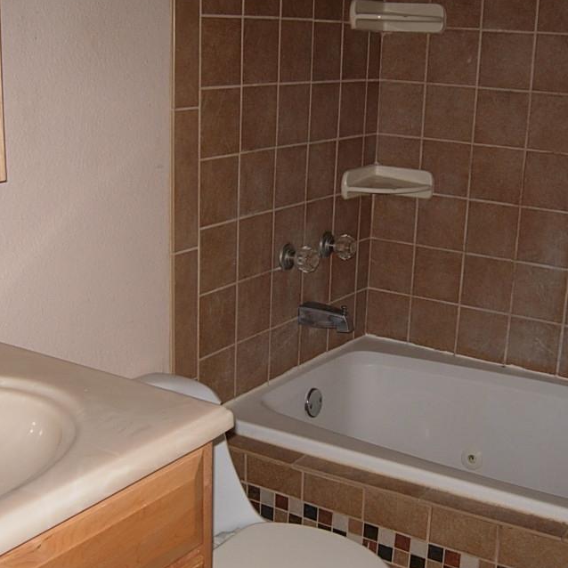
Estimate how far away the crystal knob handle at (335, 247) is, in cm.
260.6
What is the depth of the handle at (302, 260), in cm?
245.0
